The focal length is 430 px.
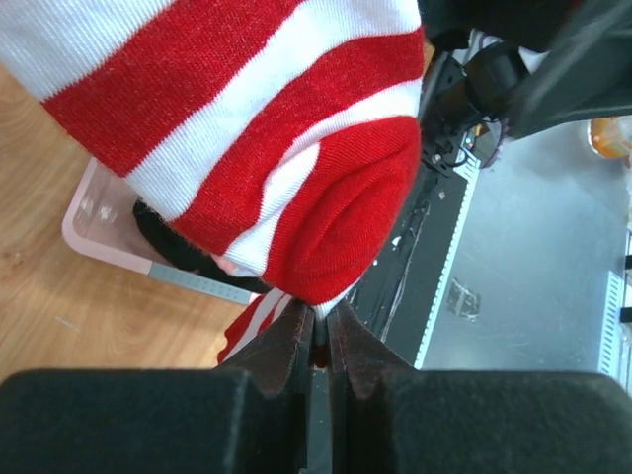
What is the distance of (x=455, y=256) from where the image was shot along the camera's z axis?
0.574 meters

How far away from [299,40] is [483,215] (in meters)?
0.584

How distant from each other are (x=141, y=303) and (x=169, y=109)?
1.129 feet

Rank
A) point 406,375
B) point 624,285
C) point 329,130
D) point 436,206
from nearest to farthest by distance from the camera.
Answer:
point 406,375, point 329,130, point 436,206, point 624,285

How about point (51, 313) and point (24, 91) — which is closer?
point (51, 313)

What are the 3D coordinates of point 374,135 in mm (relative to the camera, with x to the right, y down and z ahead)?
(15, -26, 109)

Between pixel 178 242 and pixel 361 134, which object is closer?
pixel 361 134

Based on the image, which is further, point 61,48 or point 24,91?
point 24,91

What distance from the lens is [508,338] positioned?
0.587m

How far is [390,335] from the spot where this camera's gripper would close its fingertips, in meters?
0.370

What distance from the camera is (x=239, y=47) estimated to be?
82 millimetres

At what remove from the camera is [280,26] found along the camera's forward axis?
86 millimetres

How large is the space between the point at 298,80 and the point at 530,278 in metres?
0.644

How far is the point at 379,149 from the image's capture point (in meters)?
0.112

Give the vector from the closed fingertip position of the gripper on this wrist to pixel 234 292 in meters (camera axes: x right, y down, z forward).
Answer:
(-0.067, 0.024, 0.190)

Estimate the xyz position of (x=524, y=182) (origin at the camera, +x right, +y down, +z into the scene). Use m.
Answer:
(0.338, -0.089, 0.682)

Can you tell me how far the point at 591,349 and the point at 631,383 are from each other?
0.120m

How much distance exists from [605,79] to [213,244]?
125 mm

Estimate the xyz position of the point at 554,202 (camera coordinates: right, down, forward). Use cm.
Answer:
(40.3, -5.8, 71.0)

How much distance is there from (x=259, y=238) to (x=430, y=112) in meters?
0.556

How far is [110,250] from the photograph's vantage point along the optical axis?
12.02 inches

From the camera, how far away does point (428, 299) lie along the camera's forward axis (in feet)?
1.757

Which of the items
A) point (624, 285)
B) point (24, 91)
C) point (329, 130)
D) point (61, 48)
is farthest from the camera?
point (624, 285)

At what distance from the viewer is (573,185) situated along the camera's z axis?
2.448 feet

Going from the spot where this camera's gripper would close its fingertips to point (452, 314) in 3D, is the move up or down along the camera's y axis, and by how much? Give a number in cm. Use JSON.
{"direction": "down", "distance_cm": 8.1}

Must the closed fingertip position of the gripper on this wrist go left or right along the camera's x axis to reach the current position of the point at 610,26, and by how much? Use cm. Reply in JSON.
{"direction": "right", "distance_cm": 7.1}

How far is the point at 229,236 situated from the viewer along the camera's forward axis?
9.7 centimetres
